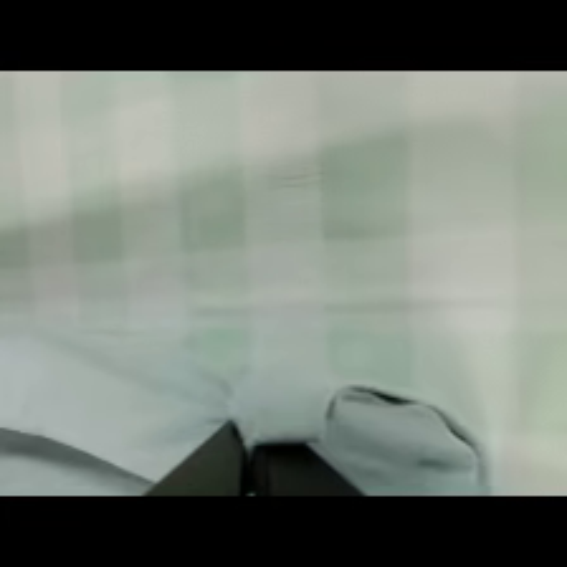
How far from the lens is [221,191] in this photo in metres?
0.29

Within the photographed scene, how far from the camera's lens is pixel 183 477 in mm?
141

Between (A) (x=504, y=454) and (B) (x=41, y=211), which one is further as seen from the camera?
(B) (x=41, y=211)

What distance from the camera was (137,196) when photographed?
12.60 inches

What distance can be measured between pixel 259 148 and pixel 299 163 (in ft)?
0.07

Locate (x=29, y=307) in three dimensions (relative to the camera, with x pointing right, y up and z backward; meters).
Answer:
(-0.144, 0.005, -0.386)

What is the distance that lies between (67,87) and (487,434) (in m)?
0.29

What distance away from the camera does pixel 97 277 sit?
349mm

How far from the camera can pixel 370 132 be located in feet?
0.80

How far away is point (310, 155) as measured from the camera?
26.4 centimetres

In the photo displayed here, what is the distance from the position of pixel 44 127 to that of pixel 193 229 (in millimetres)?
124

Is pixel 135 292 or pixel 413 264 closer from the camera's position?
pixel 413 264

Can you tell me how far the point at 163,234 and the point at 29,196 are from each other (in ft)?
0.37

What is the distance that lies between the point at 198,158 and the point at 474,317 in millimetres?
154

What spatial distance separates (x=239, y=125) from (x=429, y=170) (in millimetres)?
96

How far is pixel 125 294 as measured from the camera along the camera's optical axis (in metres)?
0.34

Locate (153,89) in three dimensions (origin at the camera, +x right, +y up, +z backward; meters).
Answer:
(-0.049, 0.118, -0.304)

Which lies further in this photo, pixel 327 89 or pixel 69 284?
pixel 69 284

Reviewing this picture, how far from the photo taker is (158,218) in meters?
0.32

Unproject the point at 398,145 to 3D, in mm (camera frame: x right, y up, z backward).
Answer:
(63, 70, -239)

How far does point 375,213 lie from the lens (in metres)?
0.25
